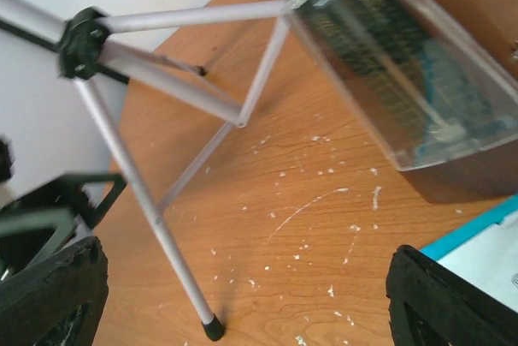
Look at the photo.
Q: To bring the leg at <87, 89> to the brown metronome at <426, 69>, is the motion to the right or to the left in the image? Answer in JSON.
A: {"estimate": "right"}
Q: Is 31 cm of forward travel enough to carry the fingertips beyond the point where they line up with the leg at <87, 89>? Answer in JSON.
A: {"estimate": true}
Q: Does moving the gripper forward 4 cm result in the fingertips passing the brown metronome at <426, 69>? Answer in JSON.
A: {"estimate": false}
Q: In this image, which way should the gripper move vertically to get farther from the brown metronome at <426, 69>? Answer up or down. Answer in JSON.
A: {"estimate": "down"}
